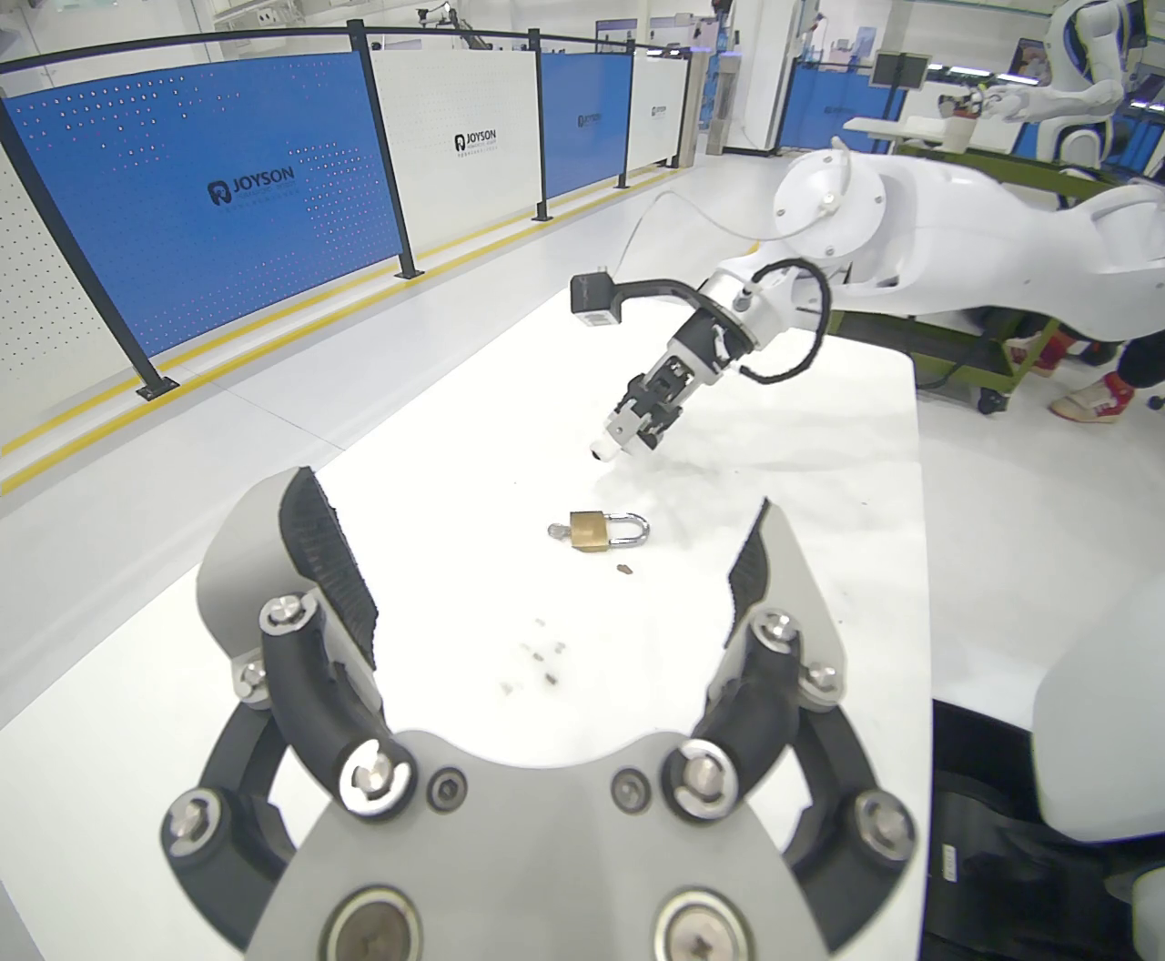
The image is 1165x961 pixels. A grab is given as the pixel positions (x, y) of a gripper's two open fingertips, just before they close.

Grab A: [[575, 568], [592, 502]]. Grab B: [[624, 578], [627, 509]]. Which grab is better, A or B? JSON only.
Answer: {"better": "A", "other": "misses"}

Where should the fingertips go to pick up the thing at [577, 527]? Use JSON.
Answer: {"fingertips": [[557, 534], [619, 534]]}

